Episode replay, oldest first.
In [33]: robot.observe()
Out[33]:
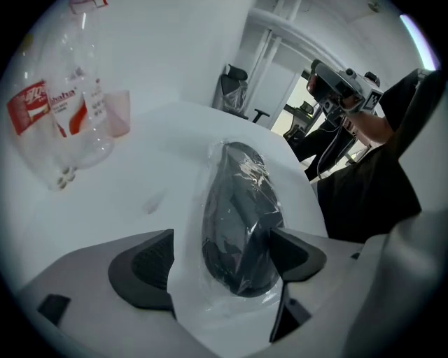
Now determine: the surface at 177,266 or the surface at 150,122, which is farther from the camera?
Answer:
the surface at 150,122
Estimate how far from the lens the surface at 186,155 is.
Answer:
20 centimeters
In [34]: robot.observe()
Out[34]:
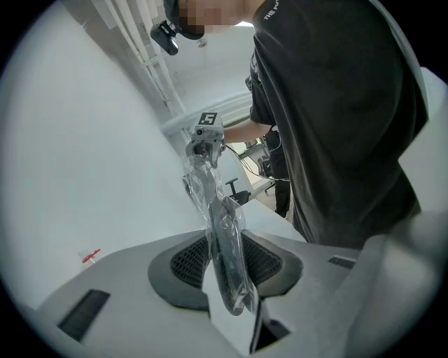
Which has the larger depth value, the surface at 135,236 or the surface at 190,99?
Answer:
the surface at 190,99
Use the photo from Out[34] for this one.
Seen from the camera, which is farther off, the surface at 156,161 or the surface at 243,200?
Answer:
the surface at 243,200
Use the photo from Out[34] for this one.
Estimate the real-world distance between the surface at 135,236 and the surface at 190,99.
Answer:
254 centimeters
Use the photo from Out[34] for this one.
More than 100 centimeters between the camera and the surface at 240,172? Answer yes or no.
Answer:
yes
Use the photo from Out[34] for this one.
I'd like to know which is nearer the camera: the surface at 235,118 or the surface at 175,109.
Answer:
the surface at 175,109
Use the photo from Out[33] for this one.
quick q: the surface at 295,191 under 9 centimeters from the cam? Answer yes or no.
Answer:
no
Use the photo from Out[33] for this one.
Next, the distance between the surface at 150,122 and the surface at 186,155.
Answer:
19 centimeters
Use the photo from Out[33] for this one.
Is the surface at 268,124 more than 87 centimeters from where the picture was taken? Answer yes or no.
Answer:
yes
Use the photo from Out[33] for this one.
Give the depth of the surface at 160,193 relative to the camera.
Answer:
13 centimeters
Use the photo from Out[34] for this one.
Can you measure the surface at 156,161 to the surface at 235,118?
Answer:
210 centimeters
